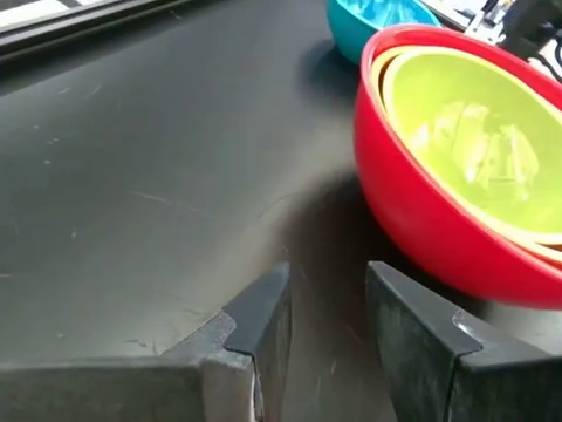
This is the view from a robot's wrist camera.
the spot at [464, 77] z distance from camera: 13 inches
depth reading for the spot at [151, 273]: 9 inches
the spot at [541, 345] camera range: 11 inches
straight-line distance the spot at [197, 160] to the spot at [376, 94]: 6 inches
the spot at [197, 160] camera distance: 12 inches
